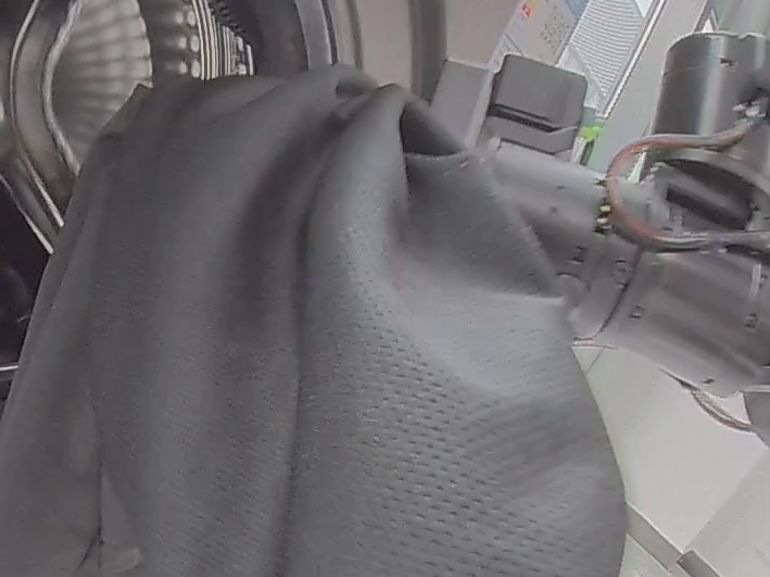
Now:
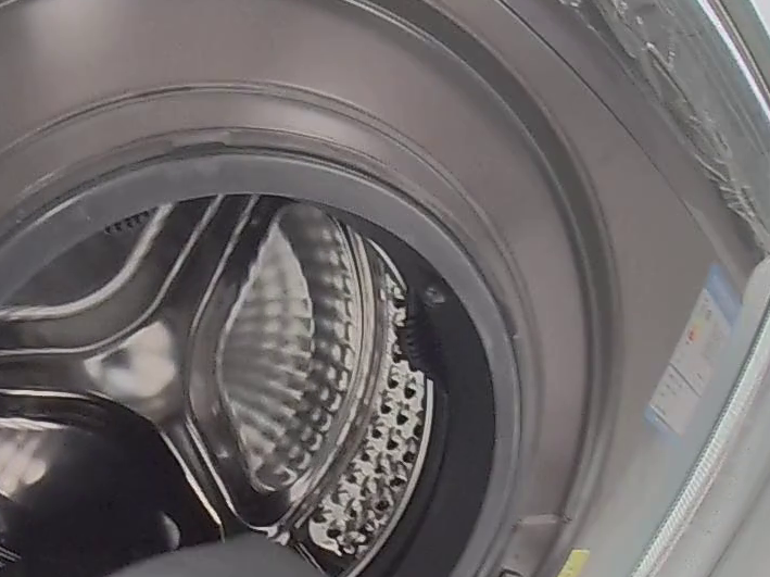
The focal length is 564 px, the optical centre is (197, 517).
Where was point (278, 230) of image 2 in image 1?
out of view
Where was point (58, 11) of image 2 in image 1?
out of view
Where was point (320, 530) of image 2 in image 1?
hidden
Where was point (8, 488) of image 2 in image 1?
out of view
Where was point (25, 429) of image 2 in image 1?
out of view
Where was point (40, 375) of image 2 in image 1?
out of view
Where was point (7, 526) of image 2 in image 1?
out of view
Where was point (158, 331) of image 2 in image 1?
out of view
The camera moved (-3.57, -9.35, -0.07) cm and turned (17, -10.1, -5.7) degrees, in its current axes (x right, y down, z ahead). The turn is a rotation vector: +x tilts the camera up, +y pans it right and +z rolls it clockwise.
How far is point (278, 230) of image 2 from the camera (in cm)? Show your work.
Match in image 1: out of view, so can't triangulate
Estimated depth ≈ 48.4 cm
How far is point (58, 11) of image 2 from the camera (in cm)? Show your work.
Match in image 1: out of view, so can't triangulate
Estimated depth ≈ 13.9 cm
